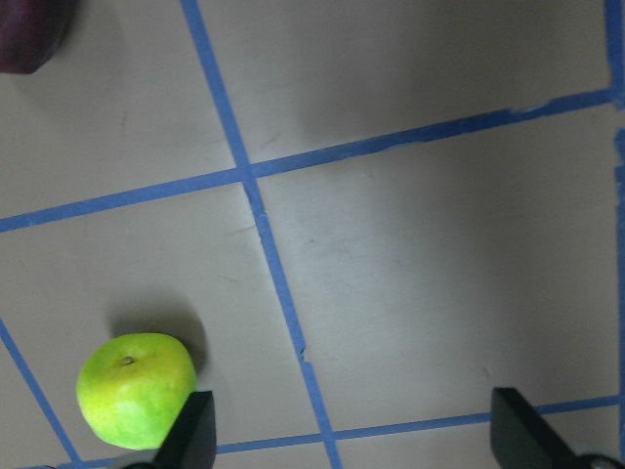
So how far away from us is the point at (93, 283) in this picture?
[A] 598mm [B] 349mm
Answer: [B]
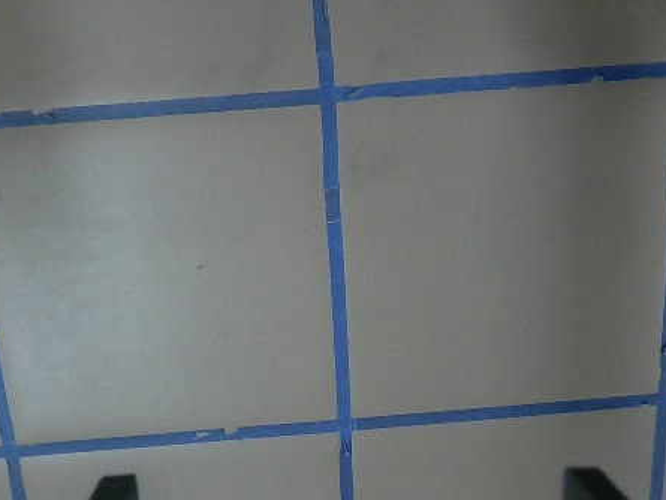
So how far away from us is the point at (380, 50) in this picture?
[A] 304mm [B] 443mm
Answer: [B]
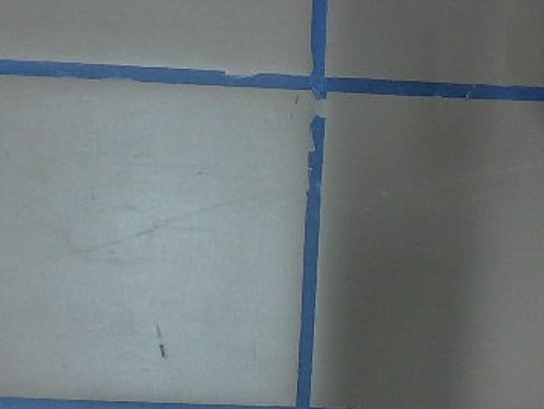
So how far away from us is the point at (34, 208) in this picture?
[A] 795mm [B] 501mm
Answer: [B]
